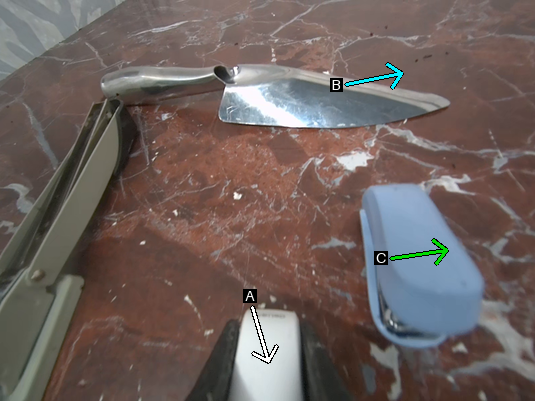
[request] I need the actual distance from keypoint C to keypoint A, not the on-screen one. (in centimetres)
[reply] 6.7
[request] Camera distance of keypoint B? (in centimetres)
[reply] 18.4
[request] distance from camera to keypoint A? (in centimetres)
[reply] 7.2
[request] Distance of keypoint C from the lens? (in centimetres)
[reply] 7.3
